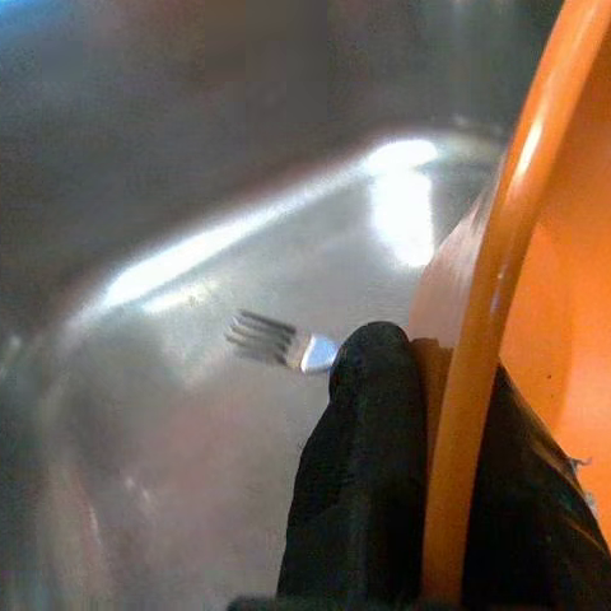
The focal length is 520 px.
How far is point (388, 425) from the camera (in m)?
0.066
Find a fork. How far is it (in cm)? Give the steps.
Pixel: (273, 341)
Opposite edges: (274, 364), (288, 323)
Span in the image = sqrt((288 - 274)^2 + (364 - 323)^2) = 43 px
Physical span: about 2.4 cm
Distance = focal length * physical span / span in the image = 520 * 2.4 / 43 = 29.0 cm
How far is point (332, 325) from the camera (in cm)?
27.8
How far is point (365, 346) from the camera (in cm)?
8.3
